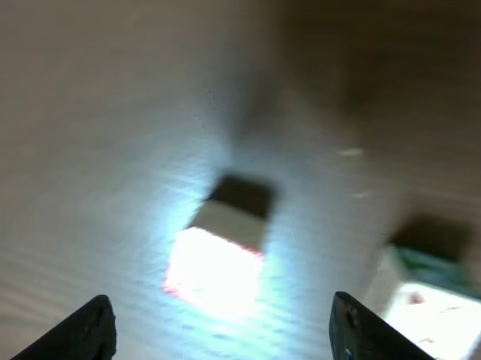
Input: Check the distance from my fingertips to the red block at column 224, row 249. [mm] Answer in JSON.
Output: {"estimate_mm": 38}
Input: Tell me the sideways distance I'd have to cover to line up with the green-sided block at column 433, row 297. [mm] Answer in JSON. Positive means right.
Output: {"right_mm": 72}
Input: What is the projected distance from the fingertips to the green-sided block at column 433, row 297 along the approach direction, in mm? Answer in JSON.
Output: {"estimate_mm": 23}
